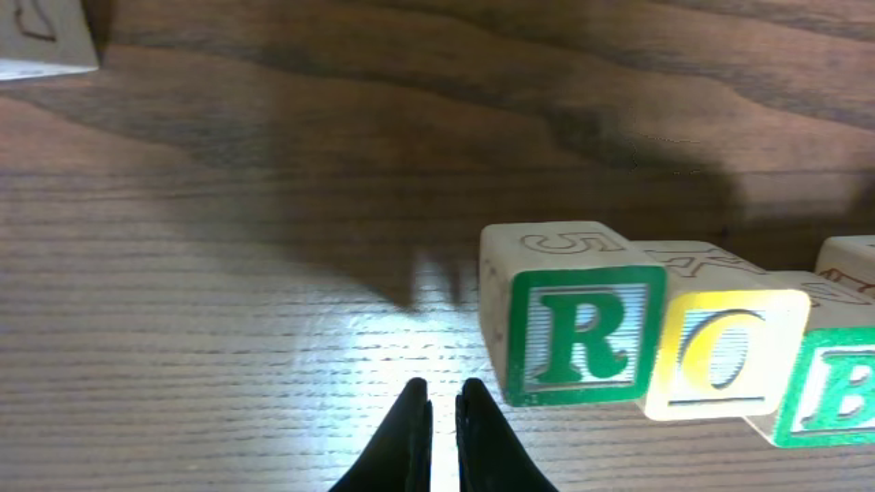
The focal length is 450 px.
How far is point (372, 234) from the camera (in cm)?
10.5
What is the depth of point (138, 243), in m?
0.10
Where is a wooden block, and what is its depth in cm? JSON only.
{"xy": [572, 286], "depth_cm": 8.0}
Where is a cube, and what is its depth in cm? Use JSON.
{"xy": [825, 414], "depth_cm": 9.6}
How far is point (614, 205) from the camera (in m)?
0.11
